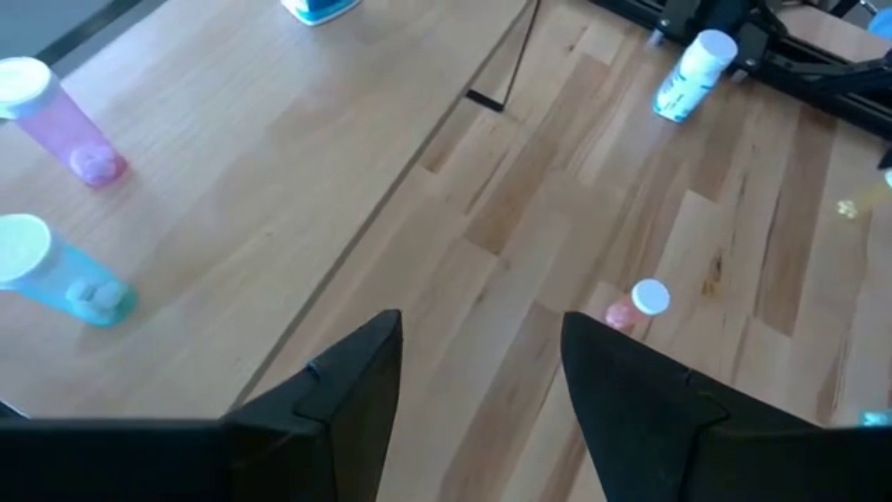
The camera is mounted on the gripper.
Query: Which one, the small pale translucent medicine bottle seen at (48, 271) or the large white bottle seen at (711, 53), is farther from the gripper's fingertips?
Result: the large white bottle
Query: To bring the large white bottle seen at (711, 53) to the pink bottle seen at (38, 105), is the motion to the right or to the left in the image?
Result: left
Query: Relative to the photo, should the pink bottle seen at (38, 105) be pushed down or up so it arrives at the small pale translucent medicine bottle seen at (48, 271)?
Result: down
Query: Does moving the gripper forward 4 centimetres result in the fingertips passing the pink bottle seen at (38, 105)? (yes/no)
Result: no
